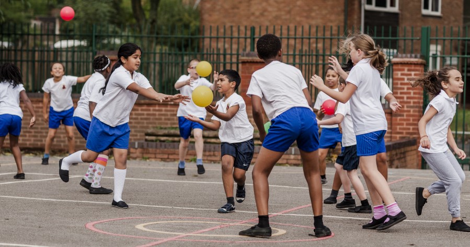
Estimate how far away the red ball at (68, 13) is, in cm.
1407.0
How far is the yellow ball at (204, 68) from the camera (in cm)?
1007.0
